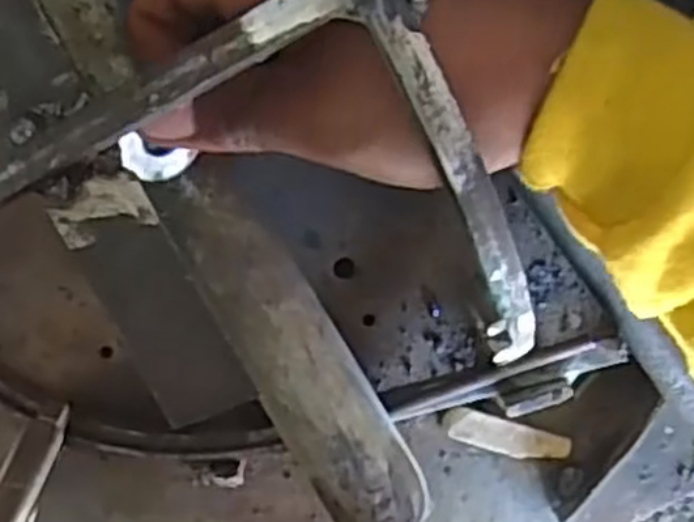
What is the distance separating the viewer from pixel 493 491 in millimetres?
351

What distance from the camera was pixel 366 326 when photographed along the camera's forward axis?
345 mm

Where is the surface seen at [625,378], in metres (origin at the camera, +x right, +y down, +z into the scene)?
(0.102, 0.043, 0.346)

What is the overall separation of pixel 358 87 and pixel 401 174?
25 mm

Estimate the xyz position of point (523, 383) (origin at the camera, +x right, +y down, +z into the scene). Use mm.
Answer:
(59, 41, 319)

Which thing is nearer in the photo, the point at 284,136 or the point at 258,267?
the point at 284,136

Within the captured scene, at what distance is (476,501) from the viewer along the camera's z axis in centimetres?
35.1

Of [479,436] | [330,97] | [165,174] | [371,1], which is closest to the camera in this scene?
[371,1]

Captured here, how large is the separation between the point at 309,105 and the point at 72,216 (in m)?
0.07

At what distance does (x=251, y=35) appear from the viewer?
0.22m

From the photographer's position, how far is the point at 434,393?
32.5 cm

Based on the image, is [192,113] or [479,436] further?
[479,436]

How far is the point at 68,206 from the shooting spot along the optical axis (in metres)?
0.24

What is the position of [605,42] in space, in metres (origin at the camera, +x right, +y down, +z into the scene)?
(0.063, -0.053, 0.227)

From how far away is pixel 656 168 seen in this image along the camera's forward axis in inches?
8.93

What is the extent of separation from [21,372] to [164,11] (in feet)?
0.48

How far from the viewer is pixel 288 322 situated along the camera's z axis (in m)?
0.29

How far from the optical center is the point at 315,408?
296 mm

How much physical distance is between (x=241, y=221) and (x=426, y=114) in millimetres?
89

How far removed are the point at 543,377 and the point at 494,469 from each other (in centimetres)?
5.0

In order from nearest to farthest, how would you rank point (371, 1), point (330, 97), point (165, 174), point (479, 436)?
point (371, 1)
point (330, 97)
point (165, 174)
point (479, 436)

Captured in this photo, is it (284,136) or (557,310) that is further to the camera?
(557,310)

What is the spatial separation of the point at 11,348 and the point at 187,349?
122 mm
